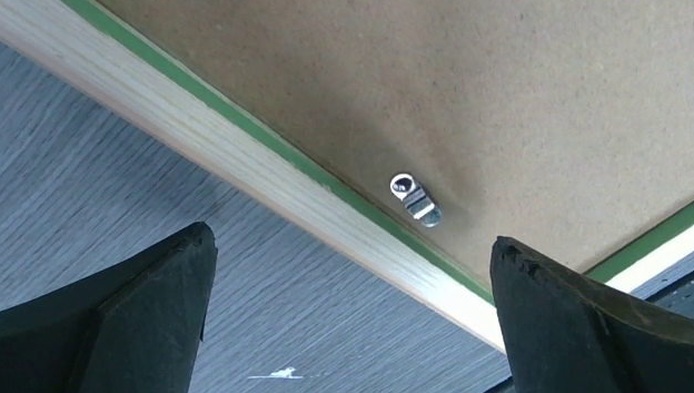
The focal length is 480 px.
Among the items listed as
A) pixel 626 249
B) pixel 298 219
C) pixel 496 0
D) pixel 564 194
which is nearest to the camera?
pixel 496 0

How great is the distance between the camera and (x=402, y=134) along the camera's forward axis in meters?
0.145

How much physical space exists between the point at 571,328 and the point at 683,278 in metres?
0.176

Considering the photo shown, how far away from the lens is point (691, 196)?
0.605ft

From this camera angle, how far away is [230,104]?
13.0 cm

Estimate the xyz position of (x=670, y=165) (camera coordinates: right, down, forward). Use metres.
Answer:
(0.119, -0.011, 0.171)

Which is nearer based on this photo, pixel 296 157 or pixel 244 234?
pixel 296 157

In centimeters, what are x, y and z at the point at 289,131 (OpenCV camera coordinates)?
(-1.6, -1.9, 13.9)

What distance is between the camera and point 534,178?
0.539 ft

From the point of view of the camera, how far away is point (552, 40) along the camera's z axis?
133mm

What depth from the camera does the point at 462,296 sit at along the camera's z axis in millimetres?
184

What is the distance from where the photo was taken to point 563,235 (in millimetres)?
186

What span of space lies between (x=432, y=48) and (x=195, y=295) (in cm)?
9.2

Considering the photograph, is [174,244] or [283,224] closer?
[174,244]

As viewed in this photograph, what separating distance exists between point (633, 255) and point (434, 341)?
0.092 meters

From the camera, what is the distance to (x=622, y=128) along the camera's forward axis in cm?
15.7

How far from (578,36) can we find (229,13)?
96 mm

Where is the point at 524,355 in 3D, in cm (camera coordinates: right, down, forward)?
(4.3, 3.9, 11.6)

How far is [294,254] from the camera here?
0.173 m

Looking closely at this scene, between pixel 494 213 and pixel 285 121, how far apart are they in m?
0.084

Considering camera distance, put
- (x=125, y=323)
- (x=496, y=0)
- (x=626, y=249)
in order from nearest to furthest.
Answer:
(x=125, y=323), (x=496, y=0), (x=626, y=249)

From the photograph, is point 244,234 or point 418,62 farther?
point 244,234

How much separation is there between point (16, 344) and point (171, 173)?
3.34 inches
